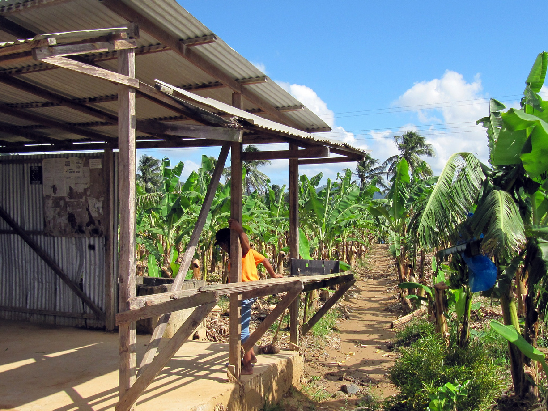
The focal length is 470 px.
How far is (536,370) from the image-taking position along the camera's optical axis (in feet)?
17.4

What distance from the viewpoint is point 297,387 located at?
21.7 feet

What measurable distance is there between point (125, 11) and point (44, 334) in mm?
5144

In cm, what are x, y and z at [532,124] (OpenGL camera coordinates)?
(212, 67, -374)

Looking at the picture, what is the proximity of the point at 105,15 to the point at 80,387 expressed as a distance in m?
3.64

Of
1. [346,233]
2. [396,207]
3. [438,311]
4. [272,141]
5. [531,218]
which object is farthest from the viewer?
[346,233]

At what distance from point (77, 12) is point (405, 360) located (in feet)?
15.8

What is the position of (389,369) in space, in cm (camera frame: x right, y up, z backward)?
(141, -199, -561)

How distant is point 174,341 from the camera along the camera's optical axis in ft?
13.5

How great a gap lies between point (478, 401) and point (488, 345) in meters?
3.20

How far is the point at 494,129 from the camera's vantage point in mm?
4918

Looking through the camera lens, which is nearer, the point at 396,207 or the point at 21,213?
the point at 21,213

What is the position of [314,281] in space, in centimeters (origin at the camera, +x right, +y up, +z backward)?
(52, -96, -591)

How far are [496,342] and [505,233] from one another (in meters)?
4.57

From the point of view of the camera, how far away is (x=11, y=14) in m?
4.10

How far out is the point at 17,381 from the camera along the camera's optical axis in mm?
5143

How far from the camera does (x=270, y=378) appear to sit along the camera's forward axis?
589 centimetres

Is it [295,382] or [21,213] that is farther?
[21,213]

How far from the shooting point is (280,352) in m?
6.75

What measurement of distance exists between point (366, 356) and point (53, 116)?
21.4ft

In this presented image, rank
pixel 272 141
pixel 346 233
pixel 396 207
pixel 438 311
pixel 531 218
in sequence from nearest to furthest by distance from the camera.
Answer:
pixel 531 218 → pixel 272 141 → pixel 438 311 → pixel 396 207 → pixel 346 233

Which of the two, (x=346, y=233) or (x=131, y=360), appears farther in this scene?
(x=346, y=233)

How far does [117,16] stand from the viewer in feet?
13.6
